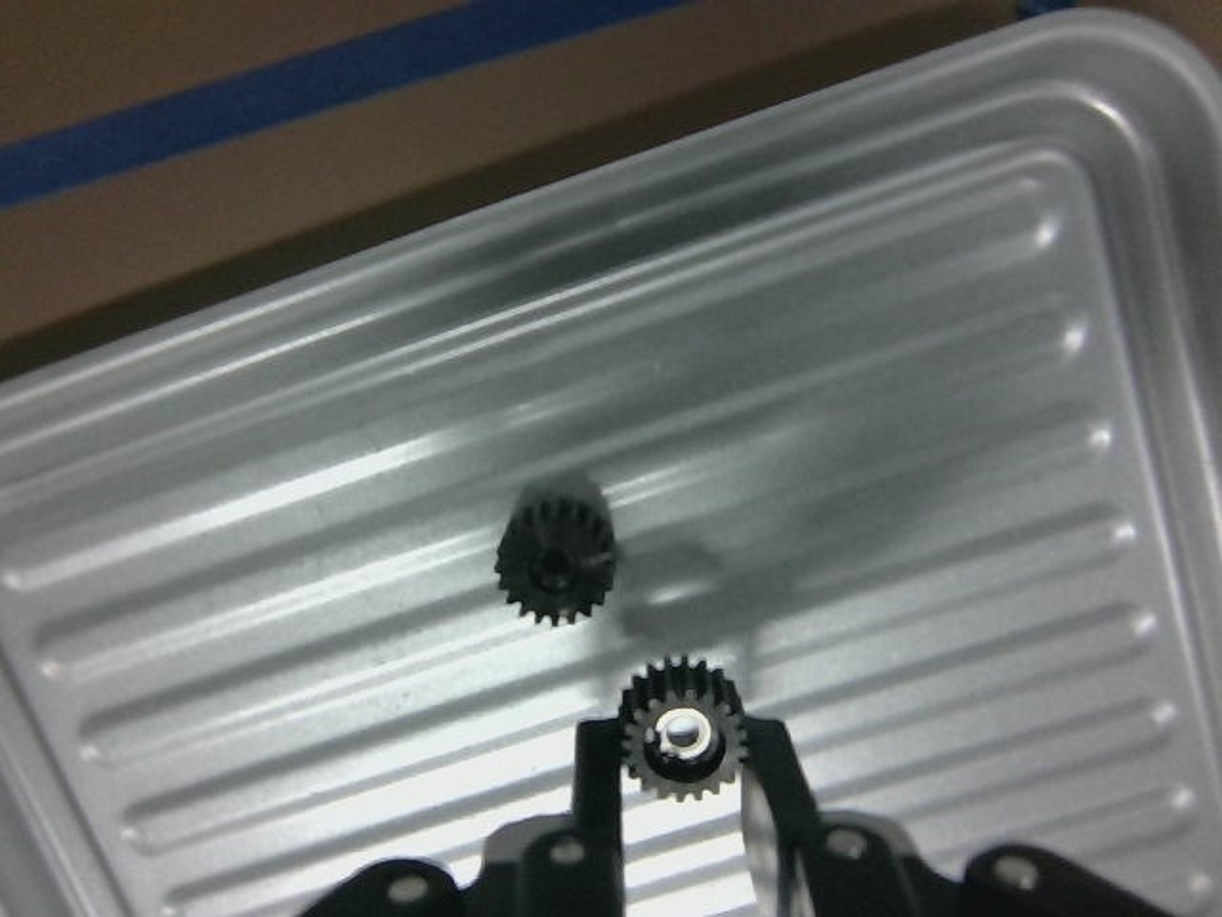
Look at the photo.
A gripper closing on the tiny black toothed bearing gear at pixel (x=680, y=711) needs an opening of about 1.9 cm.
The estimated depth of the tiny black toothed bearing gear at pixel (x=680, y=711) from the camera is 14.7 cm.
